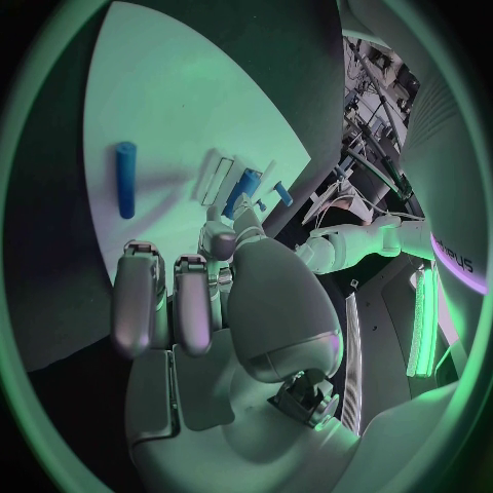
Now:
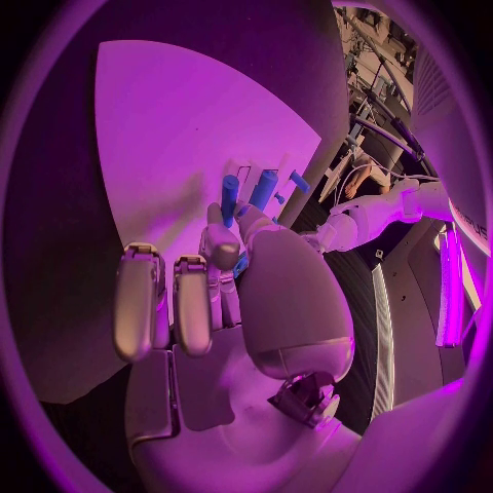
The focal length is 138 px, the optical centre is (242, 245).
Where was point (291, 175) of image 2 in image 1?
[276, 185]
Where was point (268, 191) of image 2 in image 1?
[249, 192]
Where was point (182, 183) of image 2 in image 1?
[162, 161]
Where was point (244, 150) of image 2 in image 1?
[231, 146]
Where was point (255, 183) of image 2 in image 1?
[236, 180]
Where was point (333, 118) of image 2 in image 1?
[325, 142]
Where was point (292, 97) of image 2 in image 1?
[287, 107]
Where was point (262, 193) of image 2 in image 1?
[243, 193]
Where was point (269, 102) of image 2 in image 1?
[263, 104]
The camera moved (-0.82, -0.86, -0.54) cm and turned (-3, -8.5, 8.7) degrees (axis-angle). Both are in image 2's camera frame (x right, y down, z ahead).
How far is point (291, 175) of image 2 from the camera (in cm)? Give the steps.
In image 1: (276, 185)
Lens distortion: too large to triangulate
Depth by eye ~ 24.9 cm
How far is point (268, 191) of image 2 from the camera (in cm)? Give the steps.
In image 1: (249, 192)
Lens distortion: too large to triangulate
Depth by eye ~ 16.3 cm
